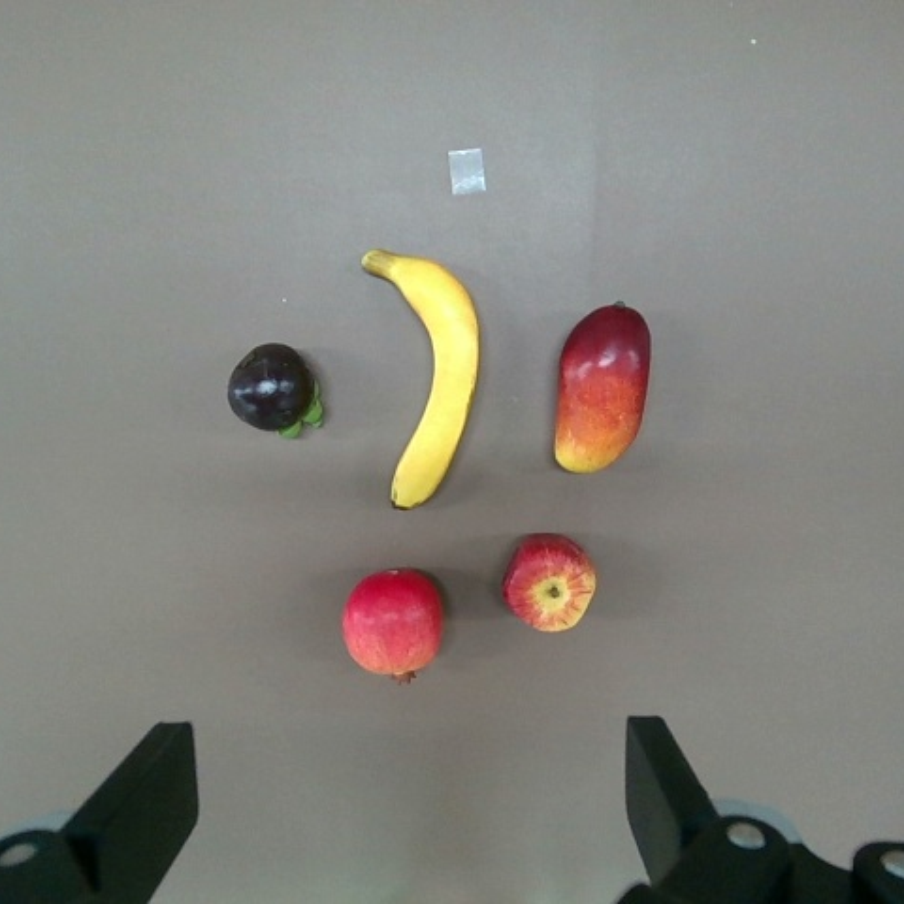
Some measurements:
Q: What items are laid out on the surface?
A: Banana, mango, apple, pomegranate, dark purple fruit with green leaves, small silvery square
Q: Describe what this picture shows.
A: Several pieces of produce are spread out on a plain grey surface, with two dark gripper fingers at the bottom edge.
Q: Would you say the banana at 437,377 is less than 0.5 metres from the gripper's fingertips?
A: yes
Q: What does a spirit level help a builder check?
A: It helps check whether a surface is perfectly horizontal or vertical.
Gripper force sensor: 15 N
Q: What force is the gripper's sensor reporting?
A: The gripper's force sensor reports 15 N.
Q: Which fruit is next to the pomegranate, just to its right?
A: The red and yellow apple is next to the pomegranate.
